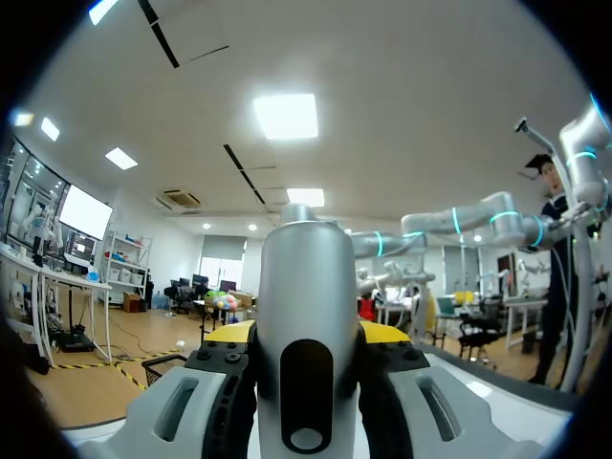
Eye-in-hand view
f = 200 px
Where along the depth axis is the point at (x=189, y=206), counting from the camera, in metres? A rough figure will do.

4.01 m

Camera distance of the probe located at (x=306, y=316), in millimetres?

78 mm

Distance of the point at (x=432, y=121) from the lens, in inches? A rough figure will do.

64 in

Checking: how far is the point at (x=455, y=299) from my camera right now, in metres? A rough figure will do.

3.72 m

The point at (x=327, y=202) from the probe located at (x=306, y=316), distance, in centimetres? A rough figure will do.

371 cm

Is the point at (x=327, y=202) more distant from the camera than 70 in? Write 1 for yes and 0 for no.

1

